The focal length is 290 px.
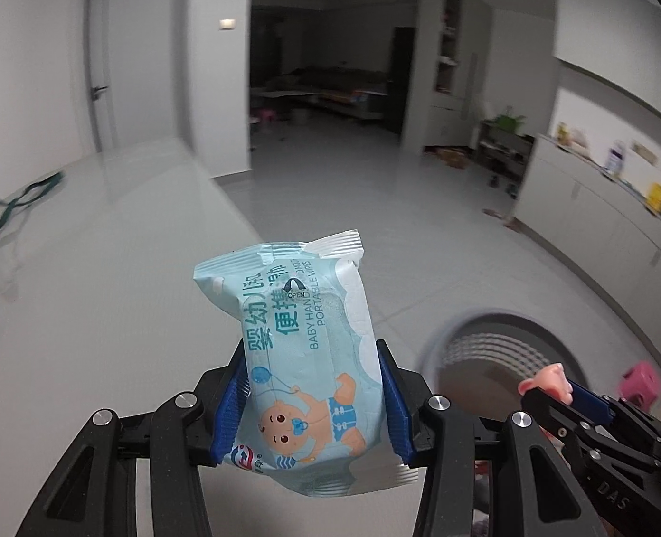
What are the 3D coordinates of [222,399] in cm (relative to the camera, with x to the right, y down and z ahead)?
(-3.1, 3.8, 7.5)

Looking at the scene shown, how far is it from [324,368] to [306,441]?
0.025 meters

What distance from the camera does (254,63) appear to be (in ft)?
17.091

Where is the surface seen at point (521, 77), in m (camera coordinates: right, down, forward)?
(2.474, -2.426, 2.510)

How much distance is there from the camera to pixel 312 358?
90 millimetres

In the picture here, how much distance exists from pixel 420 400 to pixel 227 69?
7.445 ft

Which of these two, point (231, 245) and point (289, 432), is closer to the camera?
point (289, 432)

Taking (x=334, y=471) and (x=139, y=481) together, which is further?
(x=139, y=481)

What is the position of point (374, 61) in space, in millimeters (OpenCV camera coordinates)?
(813, -3570, 4078)

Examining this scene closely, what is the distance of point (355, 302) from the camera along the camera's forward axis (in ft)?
0.332

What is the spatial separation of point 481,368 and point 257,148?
3.104m

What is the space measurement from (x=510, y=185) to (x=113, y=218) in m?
3.570

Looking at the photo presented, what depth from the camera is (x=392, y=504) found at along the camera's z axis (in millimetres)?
152

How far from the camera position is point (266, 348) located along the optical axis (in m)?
0.089

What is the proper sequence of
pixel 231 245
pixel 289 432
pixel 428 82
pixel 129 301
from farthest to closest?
1. pixel 428 82
2. pixel 231 245
3. pixel 129 301
4. pixel 289 432

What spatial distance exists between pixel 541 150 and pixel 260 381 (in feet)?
8.056

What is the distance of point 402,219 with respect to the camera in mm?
1969

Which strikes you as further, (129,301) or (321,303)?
(129,301)

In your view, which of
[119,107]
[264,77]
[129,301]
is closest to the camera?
[129,301]

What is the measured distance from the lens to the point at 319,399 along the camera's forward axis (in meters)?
0.085

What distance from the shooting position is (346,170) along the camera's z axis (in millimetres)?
2569

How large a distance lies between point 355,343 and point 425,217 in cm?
209.9

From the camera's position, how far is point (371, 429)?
0.279 ft
